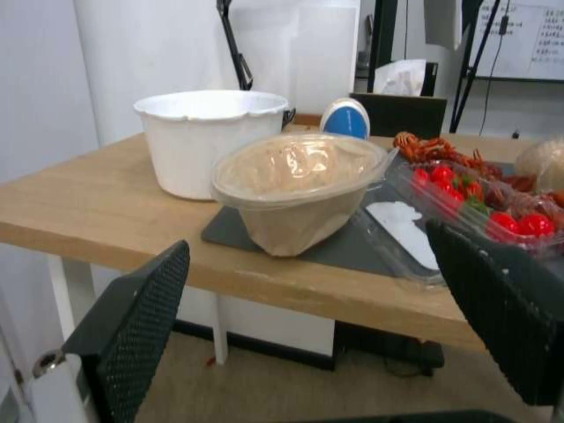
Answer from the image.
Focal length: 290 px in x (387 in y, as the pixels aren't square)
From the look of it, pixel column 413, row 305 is 23.6 centimetres from the camera.
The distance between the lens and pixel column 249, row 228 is 28.1 centimetres.
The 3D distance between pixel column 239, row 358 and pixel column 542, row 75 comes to 266.0 centimetres.
